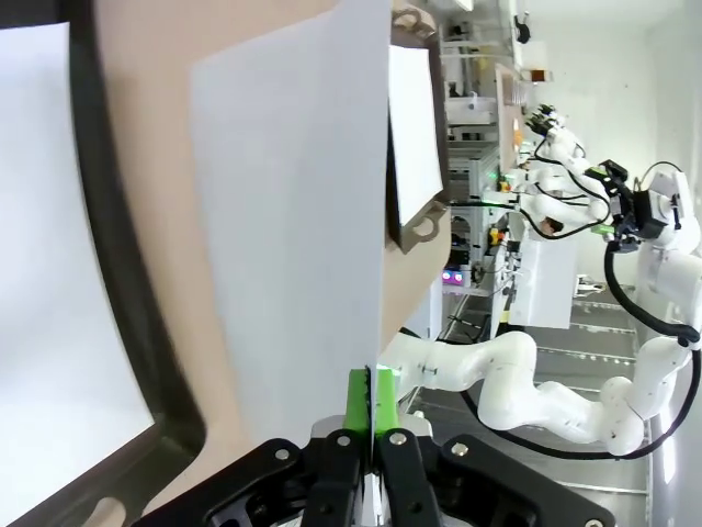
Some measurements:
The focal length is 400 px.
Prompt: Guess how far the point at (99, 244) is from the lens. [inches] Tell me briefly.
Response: Maybe 8.7 inches.

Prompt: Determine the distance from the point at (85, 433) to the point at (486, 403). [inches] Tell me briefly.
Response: Somewhere around 30.9 inches.

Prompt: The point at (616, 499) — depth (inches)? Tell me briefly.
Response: Maybe 98.2 inches.

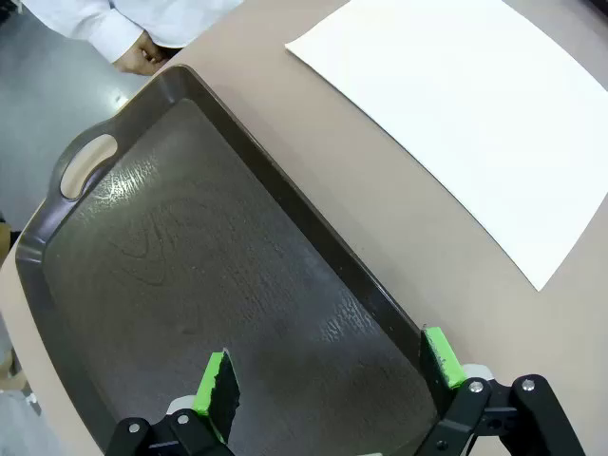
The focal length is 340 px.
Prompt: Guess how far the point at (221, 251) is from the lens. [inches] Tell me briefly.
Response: Maybe 10.1 inches.

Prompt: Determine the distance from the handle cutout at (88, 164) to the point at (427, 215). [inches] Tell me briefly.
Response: Somewhere around 12.6 inches.

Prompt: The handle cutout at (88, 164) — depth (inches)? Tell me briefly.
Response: Maybe 11.8 inches.

